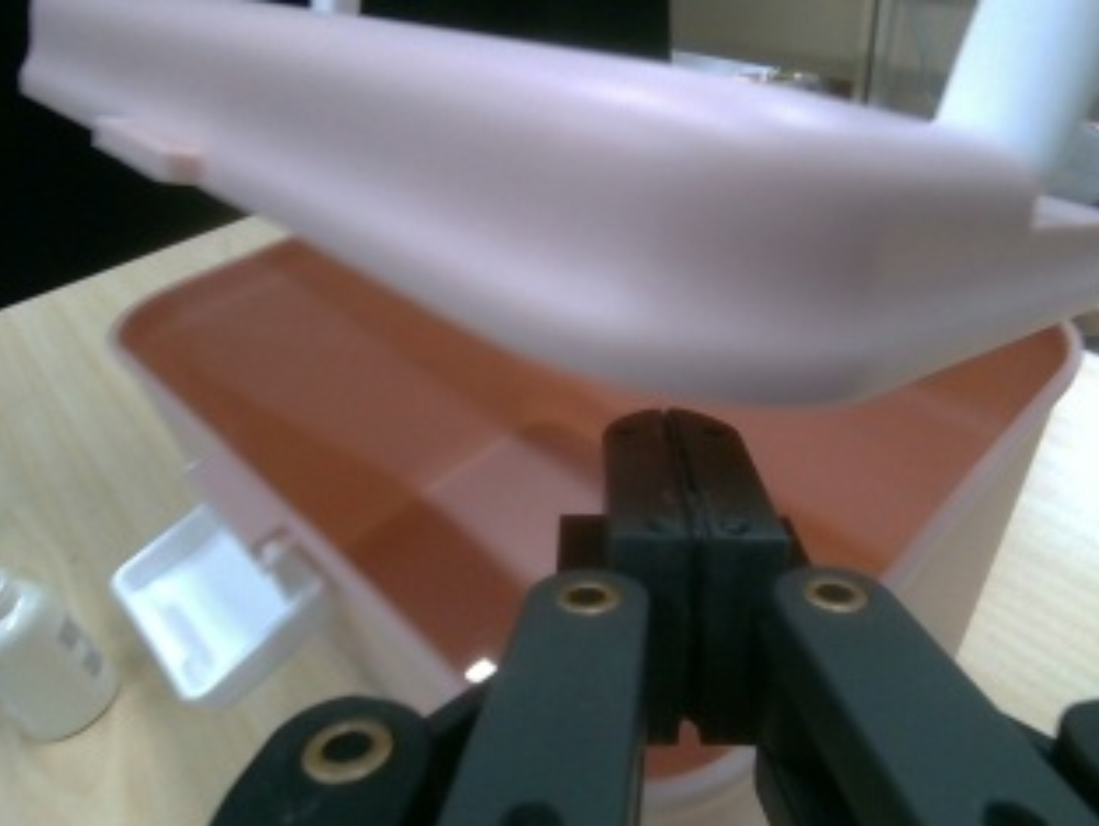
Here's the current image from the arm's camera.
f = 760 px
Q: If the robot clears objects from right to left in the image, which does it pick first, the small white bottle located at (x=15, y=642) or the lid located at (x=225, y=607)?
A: the lid
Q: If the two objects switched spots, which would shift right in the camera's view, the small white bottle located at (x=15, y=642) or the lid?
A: the small white bottle
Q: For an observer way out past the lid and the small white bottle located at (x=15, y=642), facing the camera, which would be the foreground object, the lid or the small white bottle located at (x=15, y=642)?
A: the small white bottle
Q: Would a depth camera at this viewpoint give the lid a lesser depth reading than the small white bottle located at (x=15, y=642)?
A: yes
